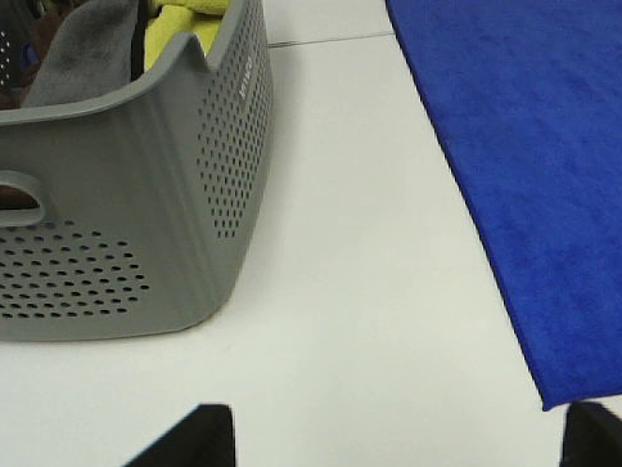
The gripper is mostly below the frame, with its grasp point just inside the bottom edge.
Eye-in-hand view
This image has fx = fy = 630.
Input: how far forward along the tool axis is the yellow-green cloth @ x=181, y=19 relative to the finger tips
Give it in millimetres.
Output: 399 mm.
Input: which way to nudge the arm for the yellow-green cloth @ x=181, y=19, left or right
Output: Left.
